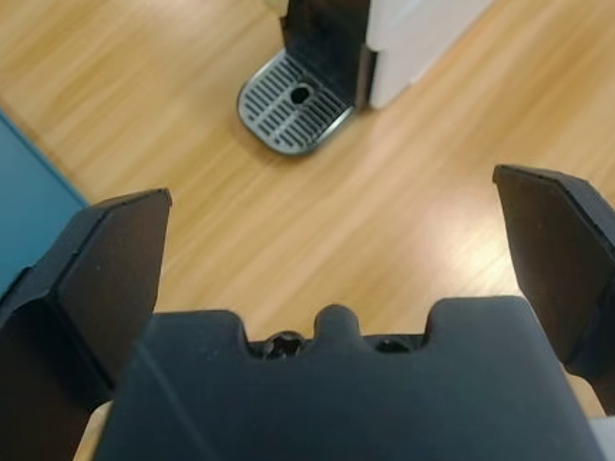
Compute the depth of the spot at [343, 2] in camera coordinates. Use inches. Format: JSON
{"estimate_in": 9.7}

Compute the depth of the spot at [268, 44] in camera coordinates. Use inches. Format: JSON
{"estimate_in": 15.5}

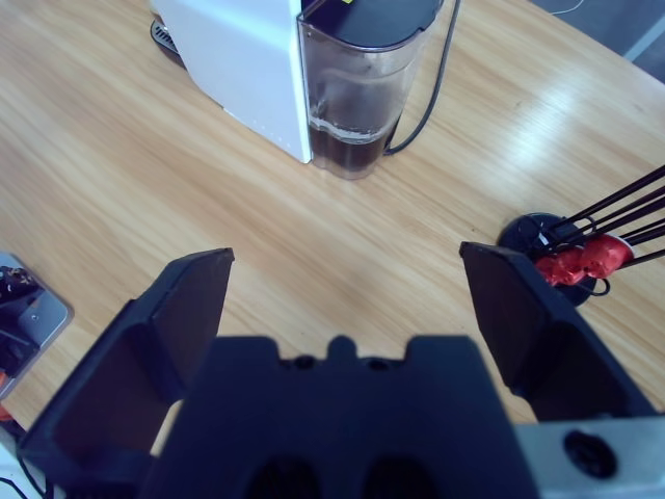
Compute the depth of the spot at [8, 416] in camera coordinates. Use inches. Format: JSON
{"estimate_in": 10.9}

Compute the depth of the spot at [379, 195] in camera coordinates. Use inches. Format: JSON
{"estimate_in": 13.9}

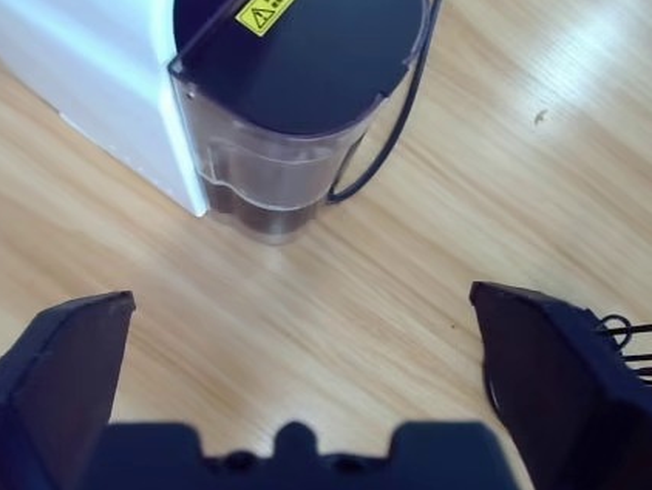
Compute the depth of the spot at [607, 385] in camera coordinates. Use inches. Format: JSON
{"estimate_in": 3.1}

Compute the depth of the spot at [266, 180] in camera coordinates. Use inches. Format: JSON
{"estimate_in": 8.8}

